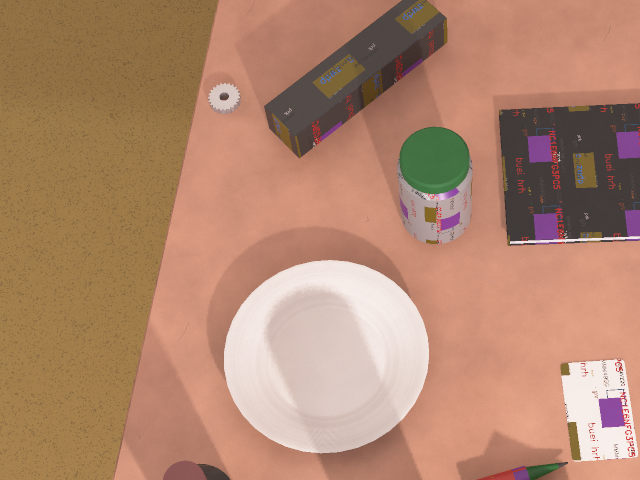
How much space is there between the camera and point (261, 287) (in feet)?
3.90

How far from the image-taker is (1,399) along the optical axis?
2001 mm

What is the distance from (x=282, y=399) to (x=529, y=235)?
10.30 inches

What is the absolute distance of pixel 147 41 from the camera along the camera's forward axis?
225.7cm

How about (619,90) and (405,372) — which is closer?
(405,372)

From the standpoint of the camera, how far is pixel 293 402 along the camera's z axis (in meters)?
1.16

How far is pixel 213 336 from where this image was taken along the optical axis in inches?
47.17

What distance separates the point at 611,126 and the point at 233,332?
0.39 meters

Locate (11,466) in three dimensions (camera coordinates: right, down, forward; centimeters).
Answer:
(-44.3, 32.5, 195.4)

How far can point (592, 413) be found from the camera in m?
1.14

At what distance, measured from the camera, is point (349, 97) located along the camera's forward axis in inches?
49.25

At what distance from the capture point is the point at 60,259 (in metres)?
2.09

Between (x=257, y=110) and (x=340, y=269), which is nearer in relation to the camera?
(x=340, y=269)

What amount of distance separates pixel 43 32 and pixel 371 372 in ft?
4.30

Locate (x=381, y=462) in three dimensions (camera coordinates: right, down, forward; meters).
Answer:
(0.051, 0.185, 1.135)

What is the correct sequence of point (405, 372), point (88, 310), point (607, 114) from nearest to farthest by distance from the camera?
point (405, 372), point (607, 114), point (88, 310)

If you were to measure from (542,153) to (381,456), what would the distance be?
1.038 feet
